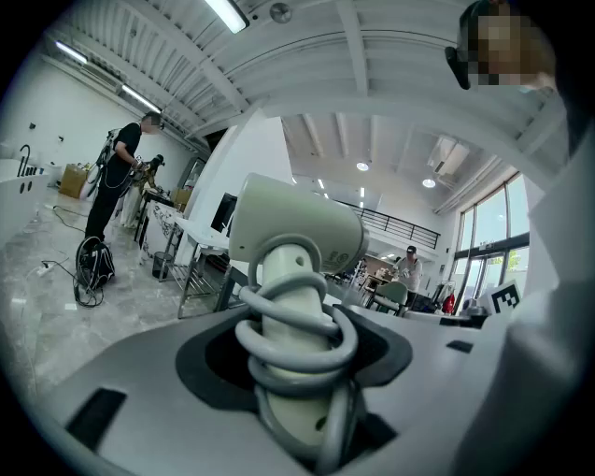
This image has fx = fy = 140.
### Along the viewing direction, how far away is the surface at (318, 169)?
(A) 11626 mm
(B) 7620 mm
(B) 7620 mm

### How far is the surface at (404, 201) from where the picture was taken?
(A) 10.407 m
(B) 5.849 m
(B) 5.849 m

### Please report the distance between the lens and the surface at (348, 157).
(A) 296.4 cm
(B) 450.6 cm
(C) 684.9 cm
(C) 684.9 cm

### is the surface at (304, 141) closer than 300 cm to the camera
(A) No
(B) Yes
(A) No

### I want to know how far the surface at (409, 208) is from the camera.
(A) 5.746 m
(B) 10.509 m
(A) 5.746 m

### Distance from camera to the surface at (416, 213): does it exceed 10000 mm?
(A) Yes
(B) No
(B) No

